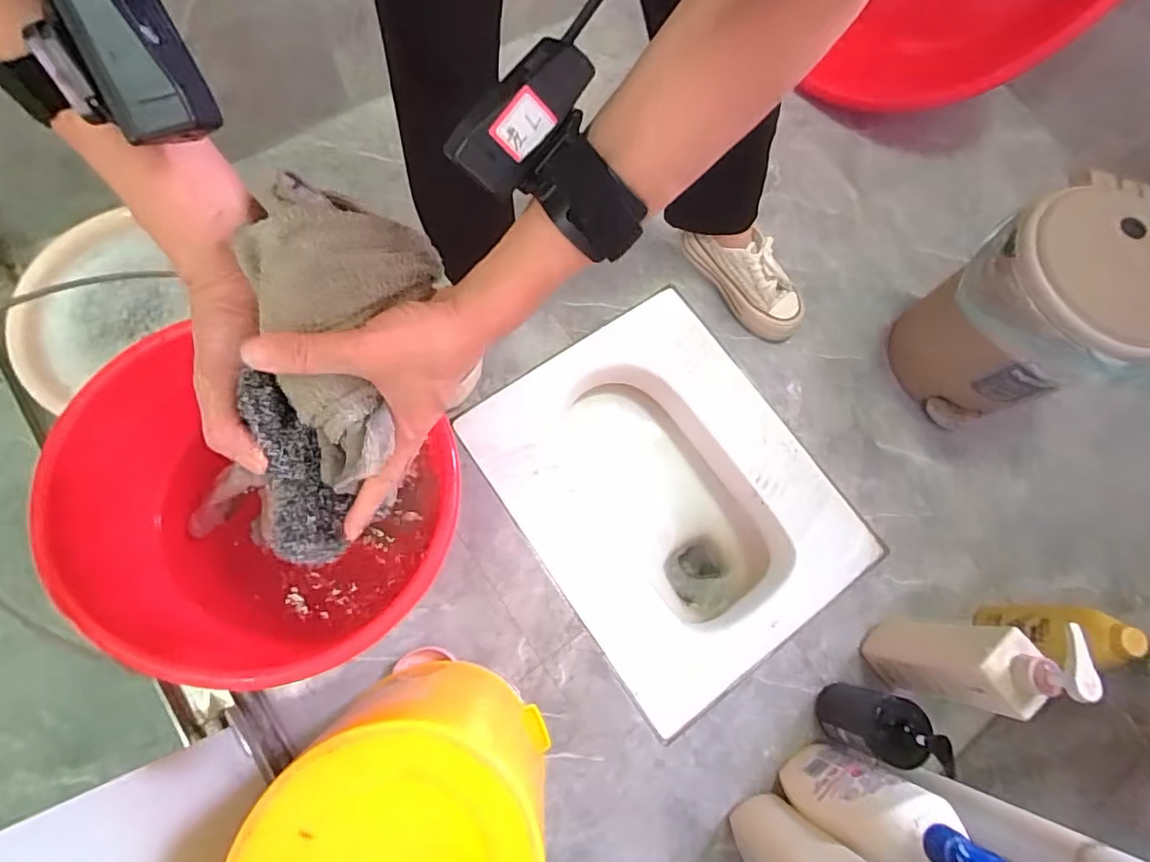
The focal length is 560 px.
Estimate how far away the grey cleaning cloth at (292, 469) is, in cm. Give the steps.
Opposite edges: (273, 376), (306, 566)
Physical size ≈ 10.5 cm
Apparent size = √((306 - 273)² + (566 - 376)²) = 193 px
Distance from the camera = focal length · physical size / apparent size = 560 · 10.5 / 193 = 30.5 cm
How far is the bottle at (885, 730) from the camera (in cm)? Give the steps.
Opposite edges: (814, 705), (953, 751)
Physical size ≈ 17.4 cm
Apparent size = √((953 - 814)² + (751 - 705)²) = 146 px
Distance from the camera = focal length · physical size / apparent size = 560 · 17.4 / 146 = 66.7 cm
